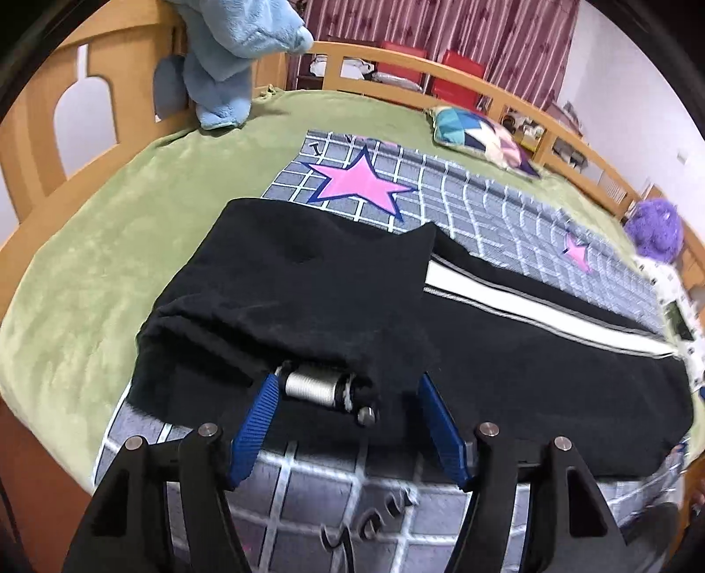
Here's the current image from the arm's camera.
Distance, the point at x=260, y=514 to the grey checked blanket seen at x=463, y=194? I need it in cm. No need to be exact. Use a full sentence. The direct distance between the point at x=260, y=514 and the grey checked blanket seen at x=463, y=194 works out to 51 cm.
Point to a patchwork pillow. x=480, y=132
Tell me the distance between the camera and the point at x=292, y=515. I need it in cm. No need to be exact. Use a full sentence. The z-distance from the camera to the point at x=292, y=515 is 12 cm.
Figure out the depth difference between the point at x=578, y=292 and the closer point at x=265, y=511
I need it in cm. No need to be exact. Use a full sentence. How much farther the point at x=578, y=292 is than the point at x=265, y=511 from the camera: 21 cm.
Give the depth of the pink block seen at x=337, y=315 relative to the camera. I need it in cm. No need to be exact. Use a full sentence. I don't see the pink block anywhere in the frame.
